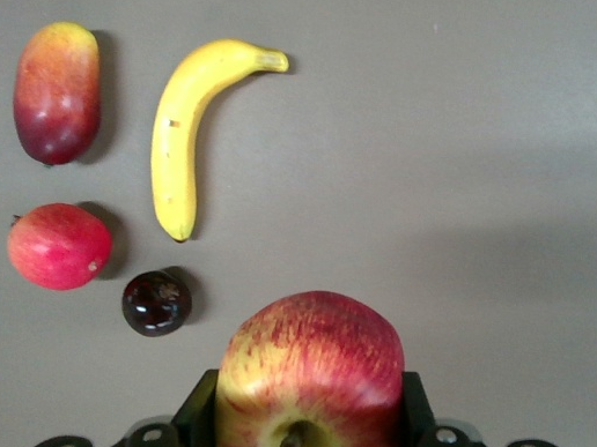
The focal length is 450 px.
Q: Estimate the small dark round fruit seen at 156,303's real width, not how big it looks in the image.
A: 6 cm.
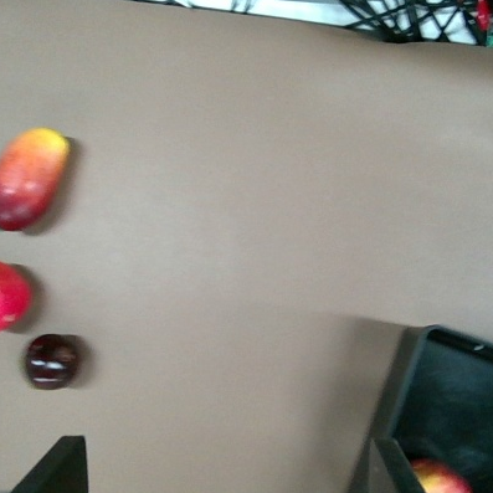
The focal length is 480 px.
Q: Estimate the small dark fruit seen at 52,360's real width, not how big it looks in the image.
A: 6 cm.
